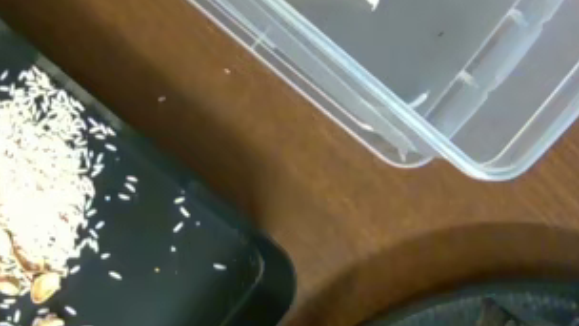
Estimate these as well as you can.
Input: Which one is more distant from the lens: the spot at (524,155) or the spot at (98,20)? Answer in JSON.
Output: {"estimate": "spot at (98,20)"}
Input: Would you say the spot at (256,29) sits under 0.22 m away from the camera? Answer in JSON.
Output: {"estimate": false}
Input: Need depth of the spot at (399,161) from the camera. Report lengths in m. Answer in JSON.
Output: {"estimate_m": 0.377}
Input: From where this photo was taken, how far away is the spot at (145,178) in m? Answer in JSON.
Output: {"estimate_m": 0.342}
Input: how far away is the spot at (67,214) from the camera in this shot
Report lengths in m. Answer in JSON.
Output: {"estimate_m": 0.333}
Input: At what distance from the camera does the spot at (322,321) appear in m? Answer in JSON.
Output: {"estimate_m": 0.371}
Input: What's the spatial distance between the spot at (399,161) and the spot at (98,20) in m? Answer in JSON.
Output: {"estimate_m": 0.192}
